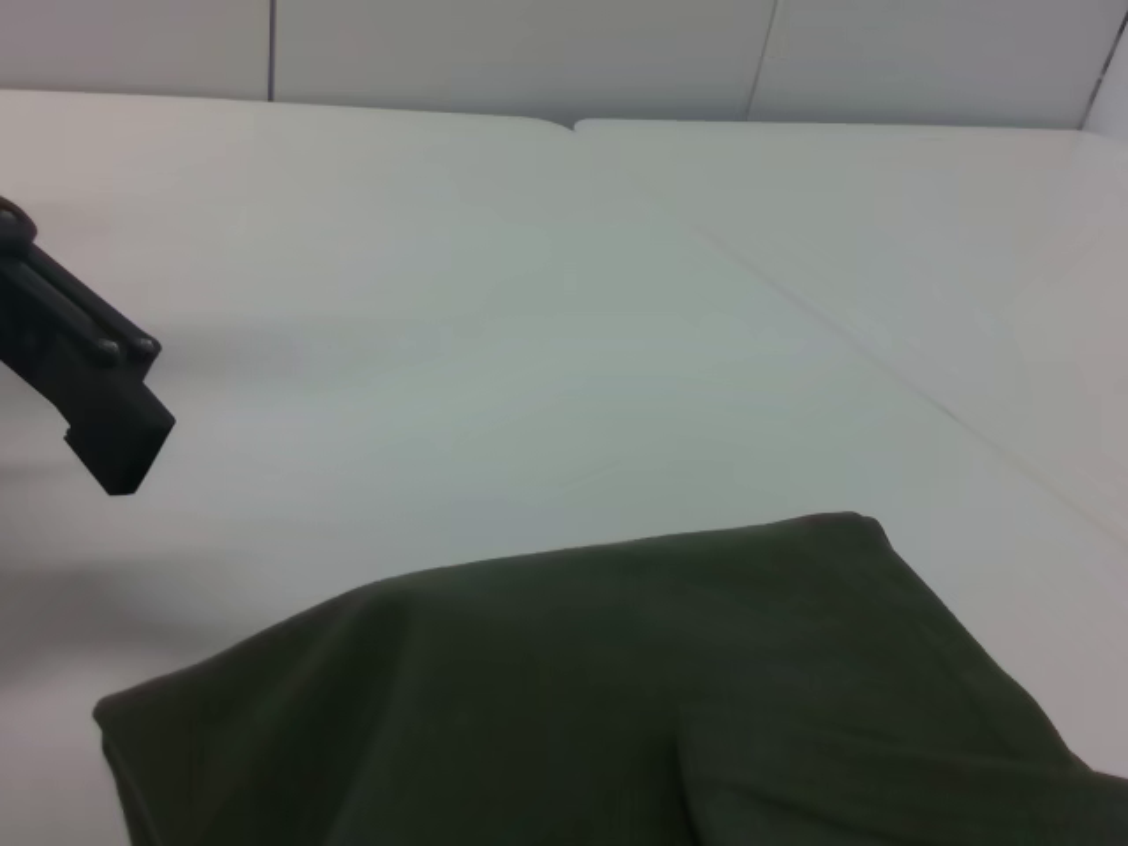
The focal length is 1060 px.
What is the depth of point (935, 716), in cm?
26.9
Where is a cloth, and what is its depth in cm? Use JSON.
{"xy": [765, 682], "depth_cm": 26.1}
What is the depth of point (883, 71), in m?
0.93
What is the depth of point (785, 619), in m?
0.29
